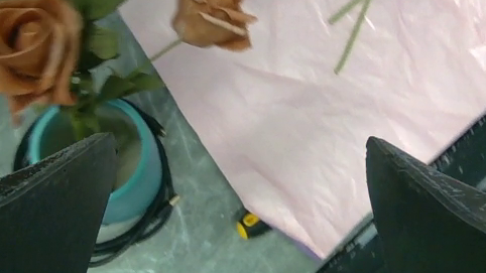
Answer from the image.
Q: Rotate the picture so its right edge becomes the top. Is the big peach rose seen at (21, 50) now below or above the vase?
A: below
Q: To crop the big peach rose seen at (21, 50) out of the photo while keeping the vase, which edge should you trim from: top or bottom?
A: top
Q: If the arm must stay on the far side of the vase from the big peach rose seen at (21, 50), which side of the vase should it be on, right or left?
A: right
